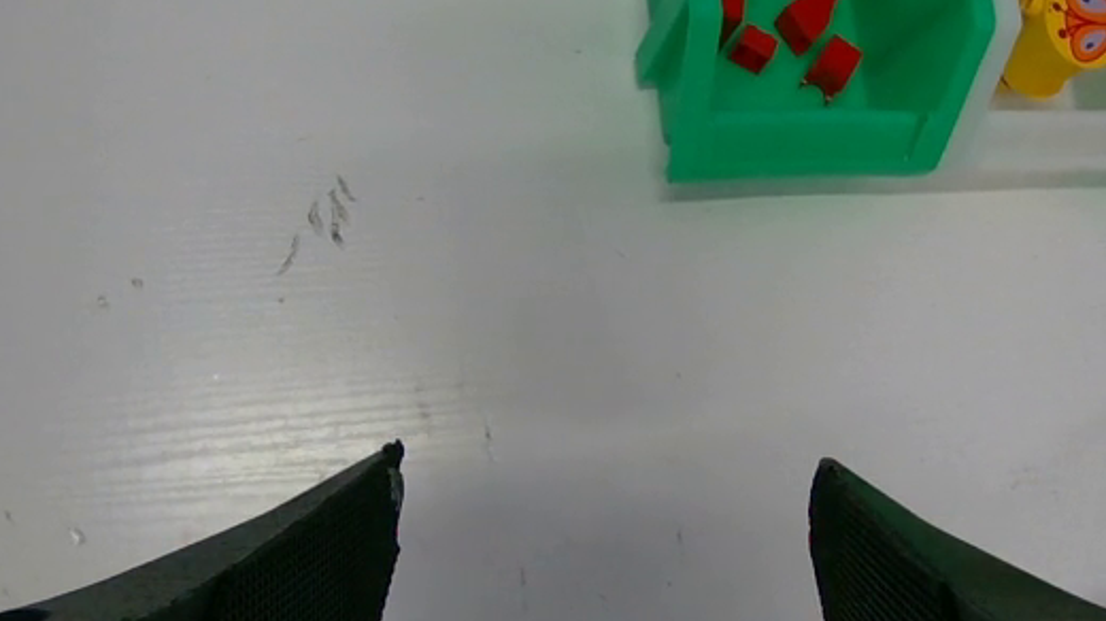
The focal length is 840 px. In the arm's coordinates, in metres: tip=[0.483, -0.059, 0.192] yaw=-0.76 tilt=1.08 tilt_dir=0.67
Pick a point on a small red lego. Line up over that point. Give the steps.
Small red lego: pixel (805, 20)
Going straight down, the gripper lands at: (504, 495)
Error right in the image ≈ 0.119 m
Error up in the image ≈ 0.207 m
Image right, in the arm's axes = (cos(yaw), sin(yaw)) = (cos(-0.76), sin(-0.76)) = (0.725, -0.689)
Image up, in the arm's axes = (-sin(yaw), cos(yaw)) = (0.689, 0.725)
Move = error right * image right + error up * image up = 0.119 * (0.725, -0.689) + 0.207 * (0.689, 0.725) = (0.229, 0.068) m
New position = tip + move = (0.483, -0.059) + (0.229, 0.068) = (0.712, 0.009) m
Length of the move = sqrt(0.229^2 + 0.068^2) = 0.239 m
Lined up to begin with (within 0.02 m)? 0.239 >= 0.02, so no
